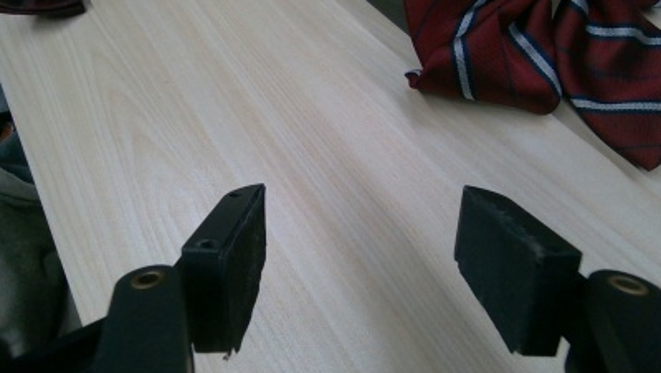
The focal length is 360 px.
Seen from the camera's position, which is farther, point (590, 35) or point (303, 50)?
point (303, 50)

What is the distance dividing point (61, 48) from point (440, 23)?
261 millimetres

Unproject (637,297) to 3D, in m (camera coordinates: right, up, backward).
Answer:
(0.052, -0.019, -0.061)

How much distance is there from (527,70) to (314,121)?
10.4 cm

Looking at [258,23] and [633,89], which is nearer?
[633,89]

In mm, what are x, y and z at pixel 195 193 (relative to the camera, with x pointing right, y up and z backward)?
(-73, -4, -194)

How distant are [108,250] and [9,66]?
180 millimetres

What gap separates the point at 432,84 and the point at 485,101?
0.026 m

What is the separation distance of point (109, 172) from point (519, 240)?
0.218 metres

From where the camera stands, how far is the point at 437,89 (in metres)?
0.169

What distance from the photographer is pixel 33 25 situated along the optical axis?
0.268 metres

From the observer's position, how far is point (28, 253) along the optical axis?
0.817ft

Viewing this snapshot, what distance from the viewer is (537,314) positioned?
0.229ft

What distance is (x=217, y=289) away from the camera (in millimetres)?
69

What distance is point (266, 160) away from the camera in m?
0.192

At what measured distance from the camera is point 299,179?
0.607ft

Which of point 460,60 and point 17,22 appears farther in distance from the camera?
point 17,22

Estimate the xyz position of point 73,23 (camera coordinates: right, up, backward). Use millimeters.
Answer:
(-190, 120, -260)

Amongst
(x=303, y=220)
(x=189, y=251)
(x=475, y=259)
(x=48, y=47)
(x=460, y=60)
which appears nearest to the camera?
(x=189, y=251)

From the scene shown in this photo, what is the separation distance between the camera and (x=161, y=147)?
0.208 metres

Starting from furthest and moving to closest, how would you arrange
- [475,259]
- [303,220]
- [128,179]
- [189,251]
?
[128,179] > [303,220] > [475,259] > [189,251]

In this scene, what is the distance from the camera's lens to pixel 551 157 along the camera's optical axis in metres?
0.165
